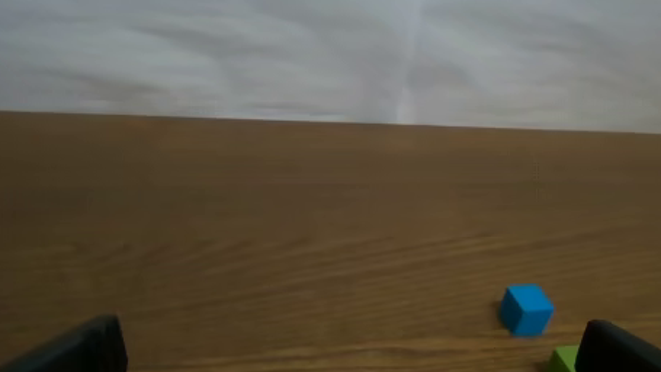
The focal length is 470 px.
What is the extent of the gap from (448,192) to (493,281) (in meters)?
0.15

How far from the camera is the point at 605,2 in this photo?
0.64 meters

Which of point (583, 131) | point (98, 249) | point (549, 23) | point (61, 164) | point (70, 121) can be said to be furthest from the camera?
point (583, 131)

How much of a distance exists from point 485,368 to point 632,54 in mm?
610

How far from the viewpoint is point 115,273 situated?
363 mm

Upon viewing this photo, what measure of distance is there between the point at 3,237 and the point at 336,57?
0.41 metres

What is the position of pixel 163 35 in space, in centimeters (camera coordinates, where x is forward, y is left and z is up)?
(56.1, 19.8, 17.9)

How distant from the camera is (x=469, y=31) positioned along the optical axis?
2.064ft

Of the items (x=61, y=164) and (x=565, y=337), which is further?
(x=61, y=164)

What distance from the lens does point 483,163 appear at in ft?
1.99

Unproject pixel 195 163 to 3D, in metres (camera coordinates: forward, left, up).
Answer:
(0.520, 0.147, 0.025)

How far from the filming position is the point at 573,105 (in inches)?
28.61

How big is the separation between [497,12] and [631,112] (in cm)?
32.5

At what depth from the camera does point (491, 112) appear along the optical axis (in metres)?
0.71

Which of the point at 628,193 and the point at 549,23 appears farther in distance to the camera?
the point at 549,23

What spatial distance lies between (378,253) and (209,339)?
165 millimetres

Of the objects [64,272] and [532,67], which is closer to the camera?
[64,272]

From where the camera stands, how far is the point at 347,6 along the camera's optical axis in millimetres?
582

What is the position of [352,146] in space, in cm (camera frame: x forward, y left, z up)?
(60.4, -2.9, 5.1)

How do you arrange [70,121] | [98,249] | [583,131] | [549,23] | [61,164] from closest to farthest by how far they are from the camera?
[98,249] → [61,164] → [70,121] → [549,23] → [583,131]

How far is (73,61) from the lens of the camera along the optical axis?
0.56 metres

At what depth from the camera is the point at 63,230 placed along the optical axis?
0.40m

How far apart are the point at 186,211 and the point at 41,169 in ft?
0.53
